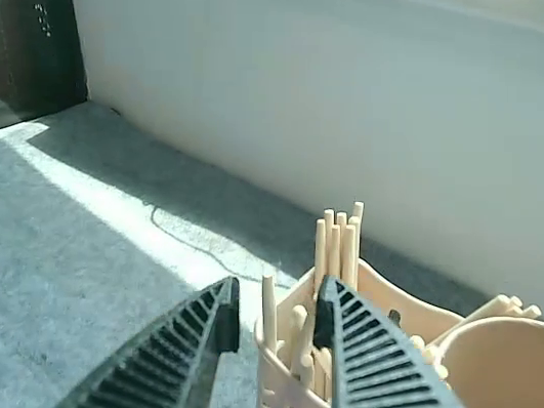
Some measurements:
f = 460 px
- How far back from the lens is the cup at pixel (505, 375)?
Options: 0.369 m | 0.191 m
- 0.191 m
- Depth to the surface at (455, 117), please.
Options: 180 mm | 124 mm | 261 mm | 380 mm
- 380 mm
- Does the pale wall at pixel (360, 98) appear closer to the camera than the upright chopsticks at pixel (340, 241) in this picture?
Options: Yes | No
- No
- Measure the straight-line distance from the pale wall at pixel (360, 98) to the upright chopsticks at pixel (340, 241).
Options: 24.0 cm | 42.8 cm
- 24.0 cm
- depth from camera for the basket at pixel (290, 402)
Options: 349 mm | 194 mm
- 194 mm
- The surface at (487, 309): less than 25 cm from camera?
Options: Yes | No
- Yes
